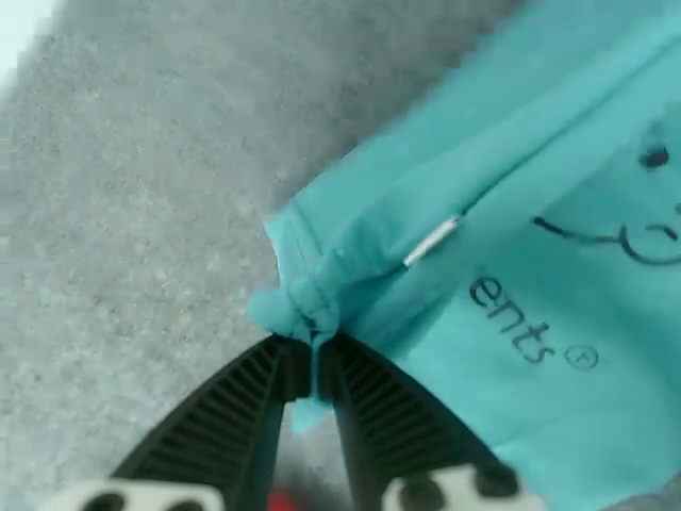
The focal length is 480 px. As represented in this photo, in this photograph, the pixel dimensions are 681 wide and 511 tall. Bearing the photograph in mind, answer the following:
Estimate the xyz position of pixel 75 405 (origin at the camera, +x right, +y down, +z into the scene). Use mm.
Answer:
(-150, 85, 274)

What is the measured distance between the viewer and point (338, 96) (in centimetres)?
21.6

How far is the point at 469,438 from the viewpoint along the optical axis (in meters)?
0.09

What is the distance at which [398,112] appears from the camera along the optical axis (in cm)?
20.9

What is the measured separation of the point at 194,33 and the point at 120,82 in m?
0.05

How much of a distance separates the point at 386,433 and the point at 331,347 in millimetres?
36

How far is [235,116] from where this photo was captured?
23.0 centimetres

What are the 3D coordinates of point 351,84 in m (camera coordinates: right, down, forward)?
(0.005, -0.076, 0.213)

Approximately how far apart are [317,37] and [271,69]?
0.083ft

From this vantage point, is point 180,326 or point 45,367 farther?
point 45,367

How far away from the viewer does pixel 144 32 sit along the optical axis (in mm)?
240

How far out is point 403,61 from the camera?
206 millimetres

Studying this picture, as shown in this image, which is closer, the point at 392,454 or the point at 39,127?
the point at 392,454

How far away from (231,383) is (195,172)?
15.8 centimetres

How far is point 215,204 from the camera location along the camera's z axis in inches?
9.34

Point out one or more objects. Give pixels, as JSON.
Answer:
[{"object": "teal shirt", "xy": [511, 245]}]

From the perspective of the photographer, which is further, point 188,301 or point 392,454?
point 188,301

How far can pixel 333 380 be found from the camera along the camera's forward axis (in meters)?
0.12
